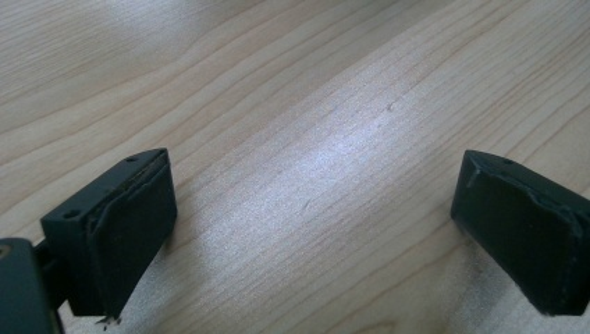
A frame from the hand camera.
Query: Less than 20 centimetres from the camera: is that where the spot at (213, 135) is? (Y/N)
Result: Y
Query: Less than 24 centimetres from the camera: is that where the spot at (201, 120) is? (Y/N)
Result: Y
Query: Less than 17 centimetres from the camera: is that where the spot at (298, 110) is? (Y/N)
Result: Y
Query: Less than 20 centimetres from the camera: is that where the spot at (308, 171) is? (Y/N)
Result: Y
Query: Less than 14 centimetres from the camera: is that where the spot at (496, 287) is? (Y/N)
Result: Y
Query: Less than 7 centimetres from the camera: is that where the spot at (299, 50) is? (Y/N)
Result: N
